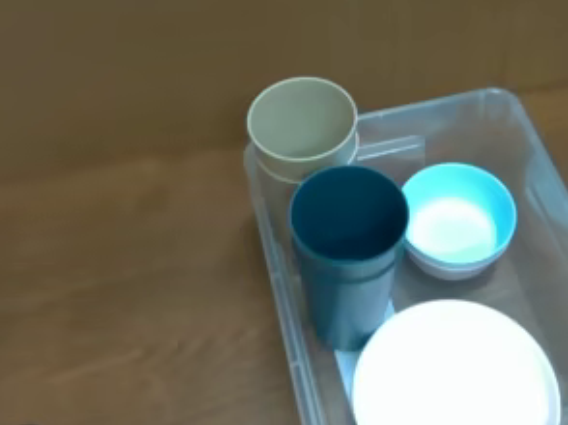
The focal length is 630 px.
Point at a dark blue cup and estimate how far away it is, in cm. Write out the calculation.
Position in the image: (348, 203)
Edge pixels: (296, 258), (398, 258)
Apparent span = 398 - 296 = 102 px
Physical span ≈ 7.6 cm
Distance from the camera = focal length * physical span / apparent span = 630 * 7.6 / 102 = 46.9 cm
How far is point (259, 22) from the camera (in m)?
0.63
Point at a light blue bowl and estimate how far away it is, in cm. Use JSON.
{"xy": [464, 209], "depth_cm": 67.8}
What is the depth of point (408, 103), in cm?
78.9
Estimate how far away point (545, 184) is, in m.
0.58
